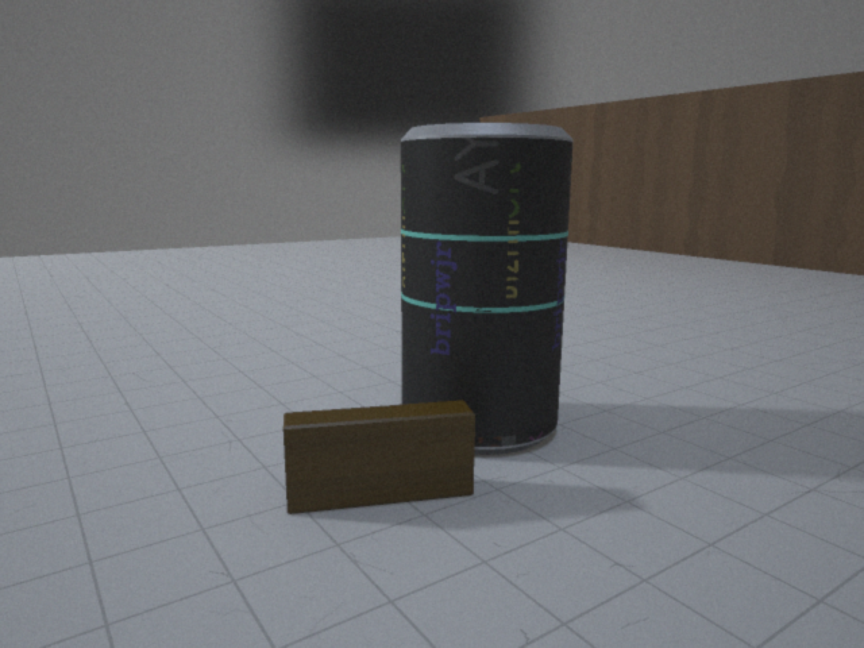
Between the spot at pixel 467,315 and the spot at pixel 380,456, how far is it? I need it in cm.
approximately 6.0 cm
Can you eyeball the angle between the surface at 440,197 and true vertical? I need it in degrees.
approximately 0 deg
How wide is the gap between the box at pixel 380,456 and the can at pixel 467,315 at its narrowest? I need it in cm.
approximately 1.7 cm
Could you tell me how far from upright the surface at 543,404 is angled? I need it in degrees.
approximately 0 deg
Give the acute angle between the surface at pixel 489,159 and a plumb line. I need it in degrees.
approximately 0 deg
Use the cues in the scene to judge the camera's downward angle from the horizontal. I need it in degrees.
approximately 13 deg
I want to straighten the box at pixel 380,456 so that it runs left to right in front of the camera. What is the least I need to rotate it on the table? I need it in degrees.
approximately 12 deg
